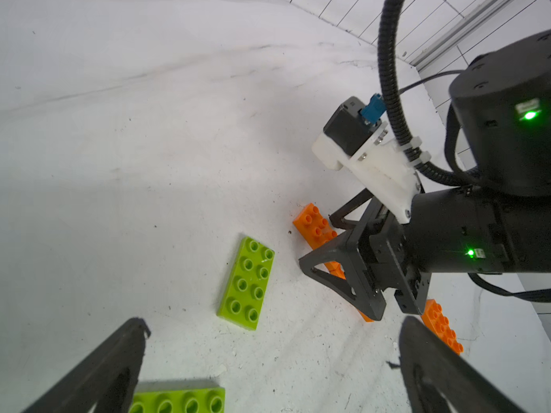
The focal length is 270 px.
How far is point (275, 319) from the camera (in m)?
0.23
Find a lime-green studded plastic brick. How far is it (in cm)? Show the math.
Pixel: (241, 300)
Edge pixels: (230, 276), (266, 289)
Size in the image = √((266 − 230)² + (289 − 276)²) = 38 px
Physical size ≈ 3.1 cm
Depth = focal length × physical size ÷ size in the image = 270 × 3.1 ÷ 38 = 22.0 cm
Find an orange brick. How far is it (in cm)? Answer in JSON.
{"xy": [436, 321], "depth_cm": 32.4}
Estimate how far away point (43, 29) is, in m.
0.21
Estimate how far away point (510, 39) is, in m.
0.61
